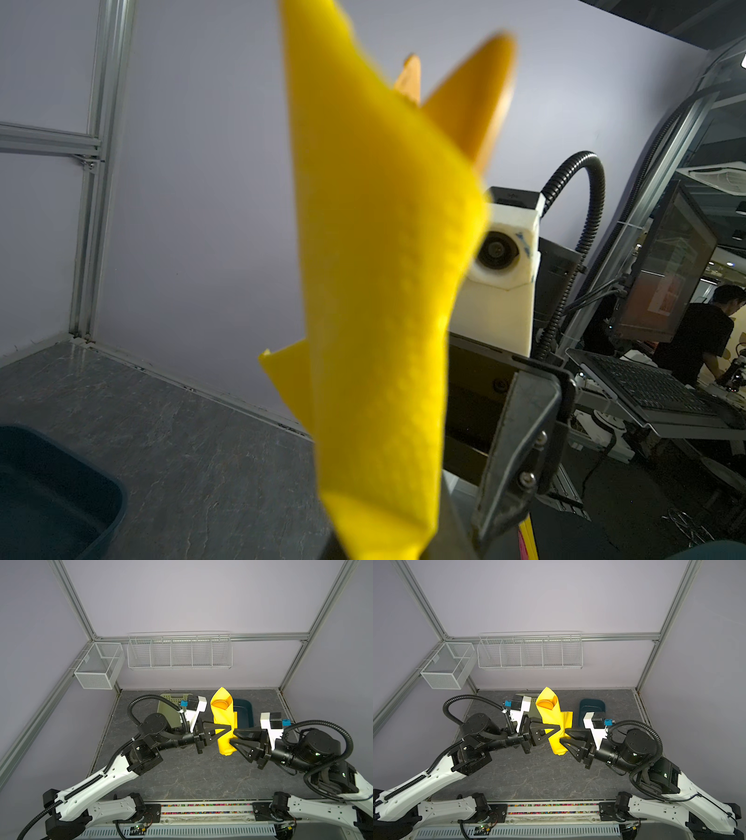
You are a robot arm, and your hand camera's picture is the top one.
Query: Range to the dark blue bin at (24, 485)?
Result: Roughly 18.3 in
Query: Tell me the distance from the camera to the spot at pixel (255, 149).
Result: Roughly 25.0 in
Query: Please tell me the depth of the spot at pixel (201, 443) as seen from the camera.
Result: Roughly 24.1 in
